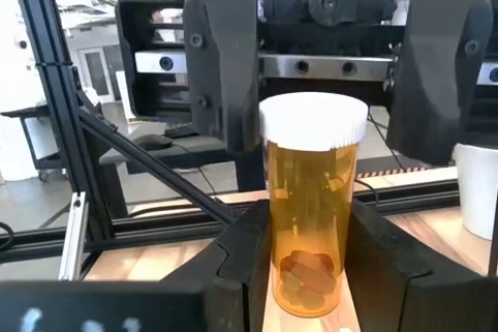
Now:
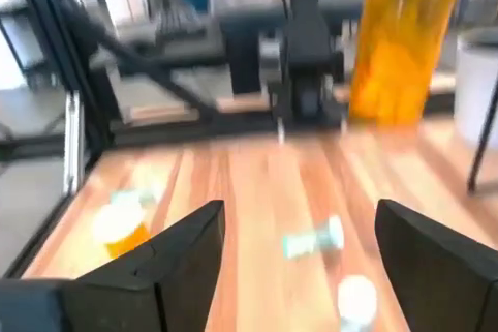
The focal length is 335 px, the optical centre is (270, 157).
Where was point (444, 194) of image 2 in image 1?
hidden
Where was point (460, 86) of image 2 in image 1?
[462, 176]
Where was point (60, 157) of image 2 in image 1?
[57, 256]
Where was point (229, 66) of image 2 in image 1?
[234, 161]
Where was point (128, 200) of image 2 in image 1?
hidden
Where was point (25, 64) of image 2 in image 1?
[39, 158]
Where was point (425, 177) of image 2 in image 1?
hidden
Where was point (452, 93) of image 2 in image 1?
[454, 183]
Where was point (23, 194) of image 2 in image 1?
hidden
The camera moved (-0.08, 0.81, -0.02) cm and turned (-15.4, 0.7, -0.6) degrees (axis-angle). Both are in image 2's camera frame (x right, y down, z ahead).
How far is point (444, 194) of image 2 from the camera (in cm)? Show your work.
In image 1: hidden, so can't triangulate
Depth: about 41.1 cm
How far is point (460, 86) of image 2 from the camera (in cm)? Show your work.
In image 1: (462, 176)
Lens distortion: small
With the camera's turn undone = (462, 176) rotated by (15.4, -0.7, 0.6) degrees = (461, 87)
Shift in x = 461 - 460 = 1 px, too small to triangulate
Depth: about 48.1 cm
